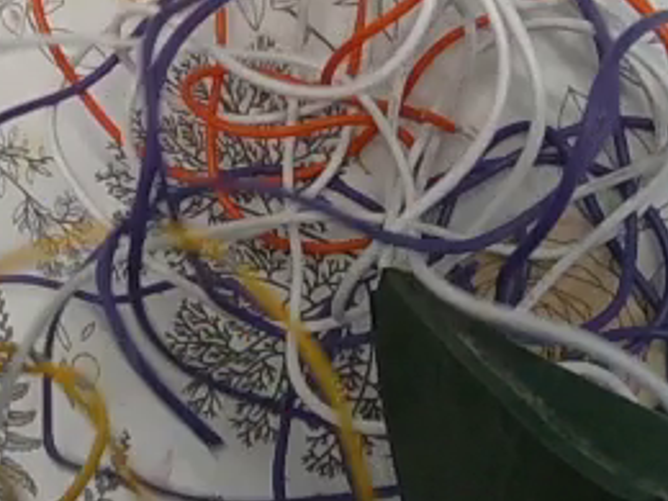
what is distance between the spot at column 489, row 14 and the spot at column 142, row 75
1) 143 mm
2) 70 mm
2) 70 mm
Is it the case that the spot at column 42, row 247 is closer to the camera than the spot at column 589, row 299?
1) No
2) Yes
1) No
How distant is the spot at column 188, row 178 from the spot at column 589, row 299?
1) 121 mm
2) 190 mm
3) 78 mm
3) 78 mm
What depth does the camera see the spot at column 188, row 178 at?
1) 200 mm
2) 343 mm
1) 200 mm
